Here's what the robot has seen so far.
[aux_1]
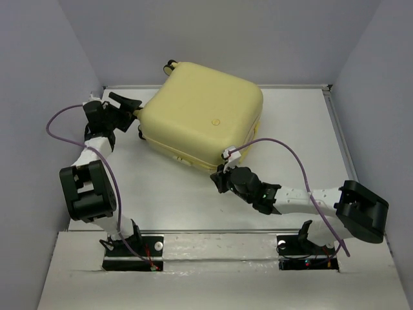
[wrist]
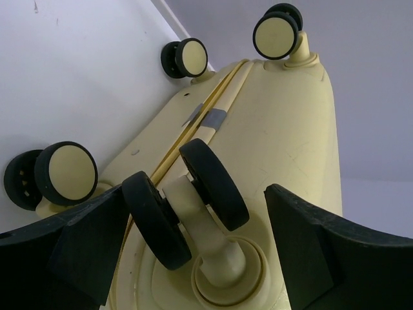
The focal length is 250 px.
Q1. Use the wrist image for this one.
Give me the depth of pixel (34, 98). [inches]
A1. 9.1

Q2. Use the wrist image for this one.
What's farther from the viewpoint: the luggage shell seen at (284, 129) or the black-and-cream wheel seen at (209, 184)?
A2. luggage shell

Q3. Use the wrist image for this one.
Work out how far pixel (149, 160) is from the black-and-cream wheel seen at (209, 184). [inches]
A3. 5.7

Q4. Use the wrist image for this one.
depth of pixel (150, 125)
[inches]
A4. 13.0

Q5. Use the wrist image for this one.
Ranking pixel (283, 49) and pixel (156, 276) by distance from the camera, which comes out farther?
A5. pixel (283, 49)

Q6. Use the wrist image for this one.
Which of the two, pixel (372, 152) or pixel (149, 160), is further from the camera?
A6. pixel (372, 152)

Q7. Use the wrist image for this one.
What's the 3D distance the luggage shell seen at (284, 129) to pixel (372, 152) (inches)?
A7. 26.1

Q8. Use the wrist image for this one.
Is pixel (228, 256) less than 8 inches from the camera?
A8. yes

